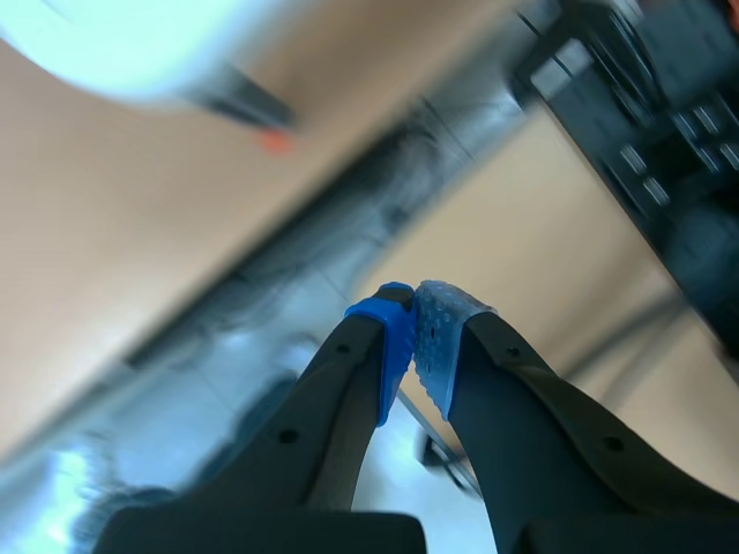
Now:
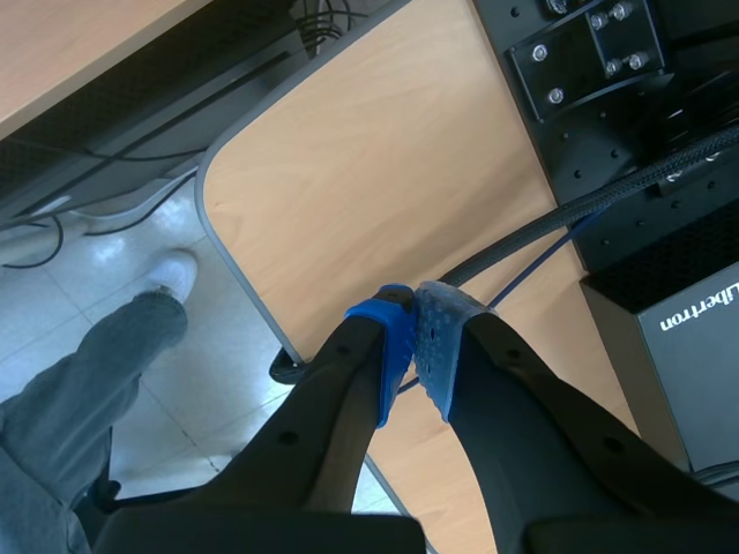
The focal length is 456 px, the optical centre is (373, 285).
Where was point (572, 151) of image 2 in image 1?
[680, 233]
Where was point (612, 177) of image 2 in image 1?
[728, 249]
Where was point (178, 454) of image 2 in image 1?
hidden
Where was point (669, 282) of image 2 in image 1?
out of view
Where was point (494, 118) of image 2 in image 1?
[599, 216]
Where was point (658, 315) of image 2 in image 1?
out of view
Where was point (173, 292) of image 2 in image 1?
hidden
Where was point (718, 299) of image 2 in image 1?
out of view
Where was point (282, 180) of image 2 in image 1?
hidden
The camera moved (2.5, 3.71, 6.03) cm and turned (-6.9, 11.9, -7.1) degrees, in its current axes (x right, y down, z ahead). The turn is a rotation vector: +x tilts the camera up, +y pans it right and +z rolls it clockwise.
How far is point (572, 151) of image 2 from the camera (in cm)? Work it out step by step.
In image 1: (680, 233)
Lens distortion: small
Corrected for the turn = (680, 233) rotated by (6.9, -11.9, 7.1) degrees = (568, 215)
Shift in y = 215 − 151 = 64 px
Pixels from centre = 215 − 285 = -70 px
Depth = (focal length × move down − pixels from centre × move ahead) ÷ shift = (456 × 3.71 − (-70) × 6.03) ÷ 64 = (1691.76 − (-422.1)) ÷ 64 = 2113.86 ÷ 64 = 33.0 cm
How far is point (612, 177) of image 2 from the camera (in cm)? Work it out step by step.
In image 1: (728, 249)
Lens distortion: small
Corrected for the turn = (728, 249) rotated by (6.9, -11.9, 7.1) degrees = (603, 235)
Shift in y = 235 − 177 = 58 px
Pixels from centre = 235 − 285 = -50 px
Depth = (focal length × move down − pixels from centre × move ahead) ÷ shift = (456 × 3.71 − (-50) × 6.03) ÷ 58 = (1691.76 − (-301.5)) ÷ 58 = 1993.26 ÷ 58 = 34.4 cm
